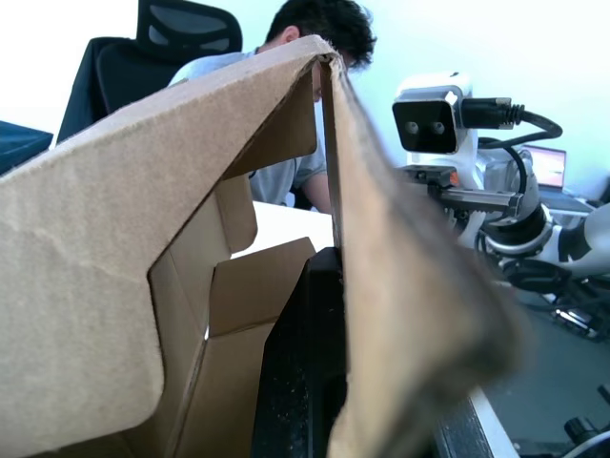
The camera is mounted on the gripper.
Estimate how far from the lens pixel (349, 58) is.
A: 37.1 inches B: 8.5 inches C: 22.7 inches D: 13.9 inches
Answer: A
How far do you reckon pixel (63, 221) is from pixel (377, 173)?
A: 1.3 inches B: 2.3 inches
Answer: B
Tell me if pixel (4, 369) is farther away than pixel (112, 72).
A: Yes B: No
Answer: B
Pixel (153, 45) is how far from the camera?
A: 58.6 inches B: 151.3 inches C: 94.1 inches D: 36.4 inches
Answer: D
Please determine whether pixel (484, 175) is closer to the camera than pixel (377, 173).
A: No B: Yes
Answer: A
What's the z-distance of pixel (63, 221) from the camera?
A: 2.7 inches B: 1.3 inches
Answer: A
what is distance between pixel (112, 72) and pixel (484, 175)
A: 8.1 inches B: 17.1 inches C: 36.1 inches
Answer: C
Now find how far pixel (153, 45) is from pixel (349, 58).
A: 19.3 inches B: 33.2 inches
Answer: A
